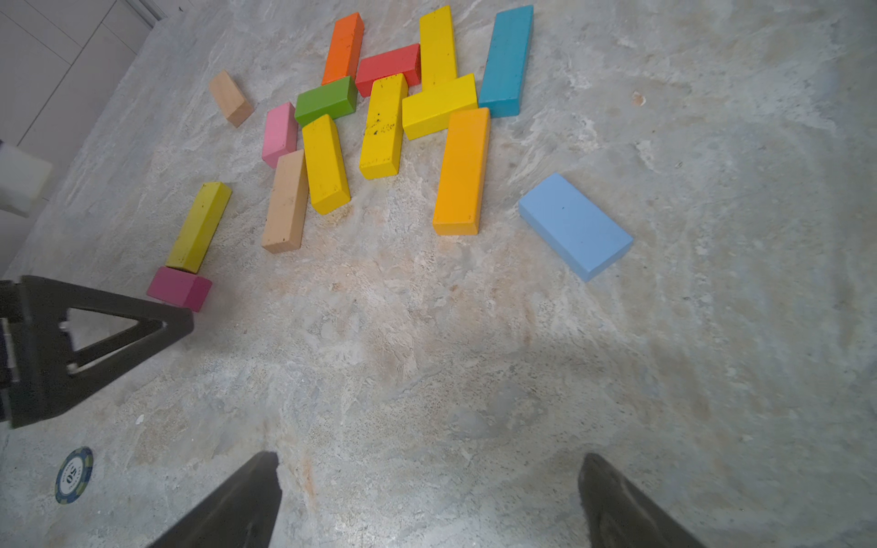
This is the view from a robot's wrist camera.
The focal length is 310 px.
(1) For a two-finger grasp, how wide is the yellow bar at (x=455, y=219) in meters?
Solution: About 0.031 meters.
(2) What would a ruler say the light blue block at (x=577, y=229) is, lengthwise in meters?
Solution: About 0.062 meters.
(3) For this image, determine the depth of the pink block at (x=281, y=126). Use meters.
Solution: About 0.310 meters.
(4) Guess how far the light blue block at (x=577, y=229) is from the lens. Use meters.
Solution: About 0.175 meters.
